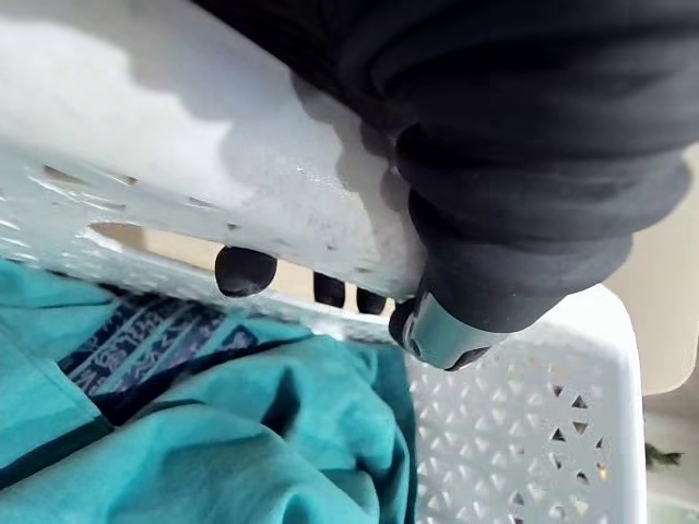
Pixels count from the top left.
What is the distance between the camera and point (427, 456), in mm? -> 189 millimeters
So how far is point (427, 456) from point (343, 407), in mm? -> 64 millimeters
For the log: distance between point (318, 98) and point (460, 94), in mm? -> 28 millimeters
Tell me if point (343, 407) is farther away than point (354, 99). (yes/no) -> Yes
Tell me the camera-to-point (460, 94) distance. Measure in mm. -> 47 millimeters
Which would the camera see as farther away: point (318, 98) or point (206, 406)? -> Point (206, 406)
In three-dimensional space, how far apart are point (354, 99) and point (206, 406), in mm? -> 124 millimeters
